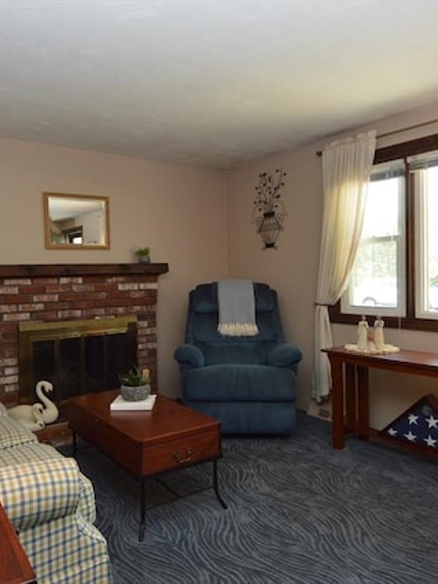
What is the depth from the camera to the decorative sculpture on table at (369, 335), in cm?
331.2
